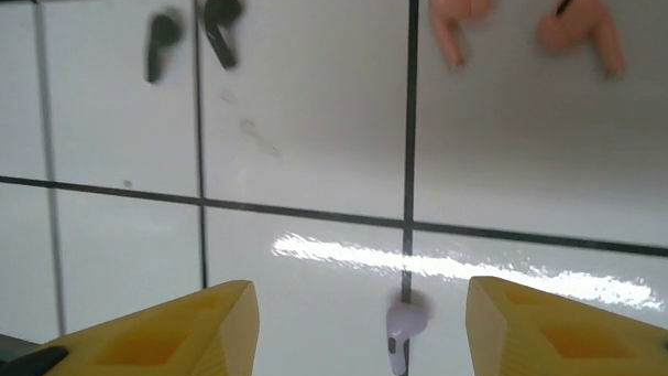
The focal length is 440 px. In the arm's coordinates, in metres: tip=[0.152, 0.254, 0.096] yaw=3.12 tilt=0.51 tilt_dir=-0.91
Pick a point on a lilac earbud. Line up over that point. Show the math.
Lilac earbud: at (407, 320)
Where the gripper would land: (431, 209)
Offset right in the picture ≈ -0.009 m
Offset up in the picture ≈ -0.045 m
Picture right, in the arm's axes = (cos(yaw), sin(yaw)) = (cos(3.12), sin(3.12)) = (-1.000, 0.022)
Picture up, in the arm's axes = (-sin(yaw), cos(yaw)) = (-0.022, -1.000)
Move = offset right * picture right + offset up * picture up = -0.009 * (-1.000, 0.022) + (-0.045) * (-0.022, -1.000) = (0.010, 0.045) m
New position = tip + move = (0.152, 0.254) + (0.010, 0.045) = (0.162, 0.299) m
Distance to move = sqrt(0.010^2 + 0.045^2) = 0.046 m
Lined up before moving (within 0.02 m)? 0.046 >= 0.02, so no
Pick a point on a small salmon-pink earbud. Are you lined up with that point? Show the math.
Small salmon-pink earbud: at (580, 17)
Where the gripper would land: (431, 209)
Offset right in the picture ≈ 0.051 m
Offset up in the picture ≈ 0.068 m
Picture right, in the arm's axes = (cos(yaw), sin(yaw)) = (cos(3.12), sin(3.12)) = (-1.000, 0.022)
Picture up, in the arm's axes = (-sin(yaw), cos(yaw)) = (-0.022, -1.000)
Move = offset right * picture right + offset up * picture up = 0.051 * (-1.000, 0.022) + 0.068 * (-0.022, -1.000) = (-0.052, -0.067) m
New position = tip + move = (0.152, 0.254) + (-0.052, -0.067) = (0.100, 0.187) m
Distance to move = sqrt((-0.052)^2 + (-0.067)^2) = 0.085 m
Lined up (within 0.02 m)? 0.085 >= 0.02, so no
